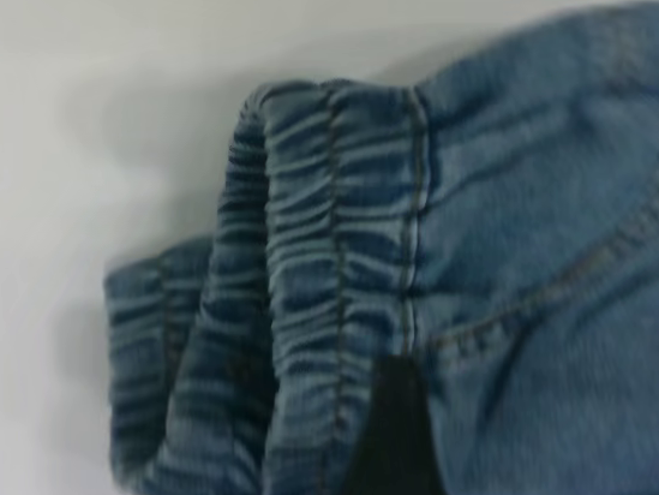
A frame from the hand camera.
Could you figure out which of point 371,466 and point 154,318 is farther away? Point 154,318
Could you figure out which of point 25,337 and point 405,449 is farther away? Point 25,337
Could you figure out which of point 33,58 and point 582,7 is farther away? Point 582,7
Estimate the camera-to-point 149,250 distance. 237 mm
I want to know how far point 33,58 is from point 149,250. 68 mm
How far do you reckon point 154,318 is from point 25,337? 41 mm
